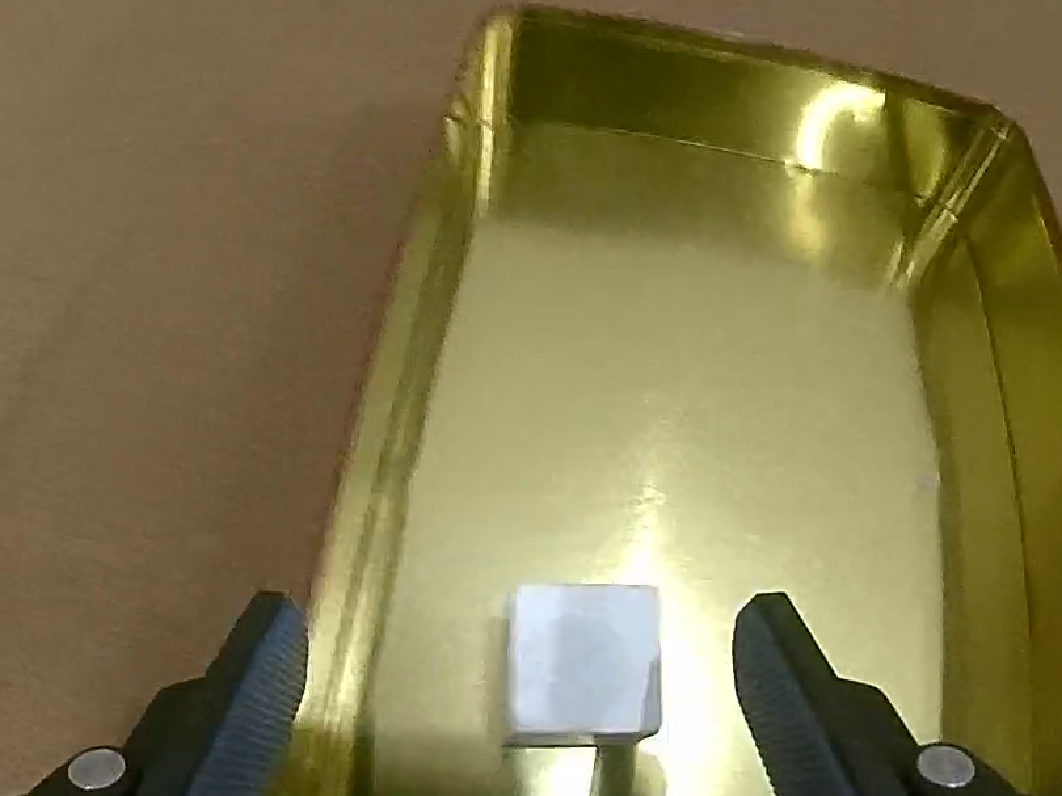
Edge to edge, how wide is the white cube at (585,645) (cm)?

About 2.7 centimetres.

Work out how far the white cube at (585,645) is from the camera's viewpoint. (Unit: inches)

Maybe 5.5 inches.

